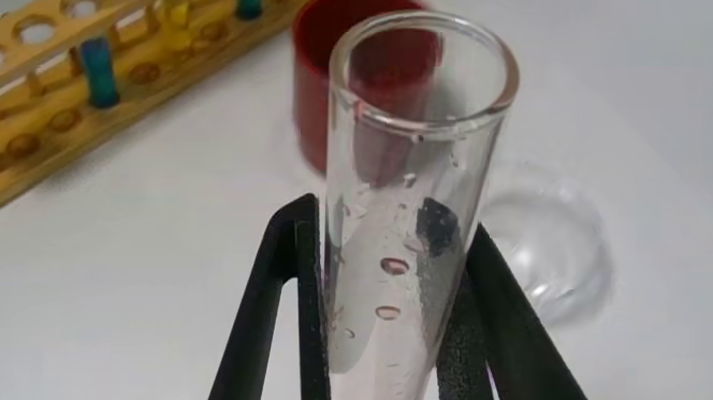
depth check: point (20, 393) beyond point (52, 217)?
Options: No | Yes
No
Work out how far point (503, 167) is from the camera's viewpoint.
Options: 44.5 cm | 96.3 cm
44.5 cm
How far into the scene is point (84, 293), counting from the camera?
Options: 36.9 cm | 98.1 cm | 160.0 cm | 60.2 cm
36.9 cm
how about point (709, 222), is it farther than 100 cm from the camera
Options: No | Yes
No
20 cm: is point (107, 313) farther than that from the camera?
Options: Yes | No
Yes
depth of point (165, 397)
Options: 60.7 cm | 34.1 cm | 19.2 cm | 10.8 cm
34.1 cm
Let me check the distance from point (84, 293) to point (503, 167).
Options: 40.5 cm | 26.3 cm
26.3 cm
